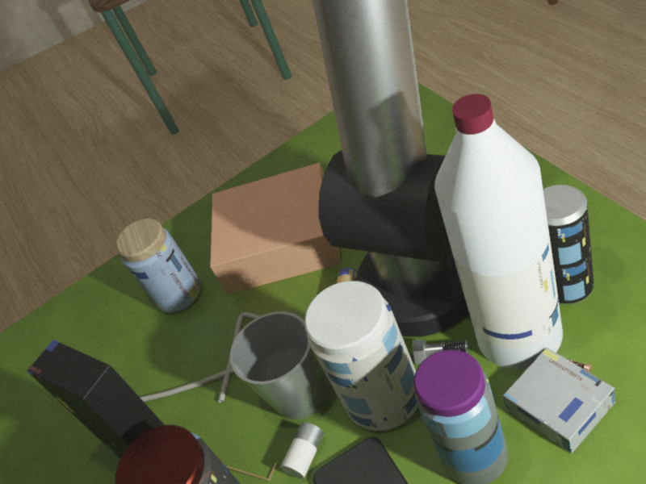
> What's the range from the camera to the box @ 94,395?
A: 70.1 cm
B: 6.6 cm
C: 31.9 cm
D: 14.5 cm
A
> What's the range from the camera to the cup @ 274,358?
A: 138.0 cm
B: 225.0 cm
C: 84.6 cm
C
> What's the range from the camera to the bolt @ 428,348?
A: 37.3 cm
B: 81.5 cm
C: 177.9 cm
B
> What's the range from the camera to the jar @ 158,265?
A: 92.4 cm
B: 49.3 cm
A
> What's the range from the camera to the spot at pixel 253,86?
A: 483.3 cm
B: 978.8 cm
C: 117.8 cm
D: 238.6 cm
D
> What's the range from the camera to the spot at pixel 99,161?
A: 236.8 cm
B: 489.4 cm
A
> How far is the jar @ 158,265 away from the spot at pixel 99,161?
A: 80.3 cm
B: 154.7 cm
B
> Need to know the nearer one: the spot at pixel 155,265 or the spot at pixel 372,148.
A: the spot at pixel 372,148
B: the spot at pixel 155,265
A
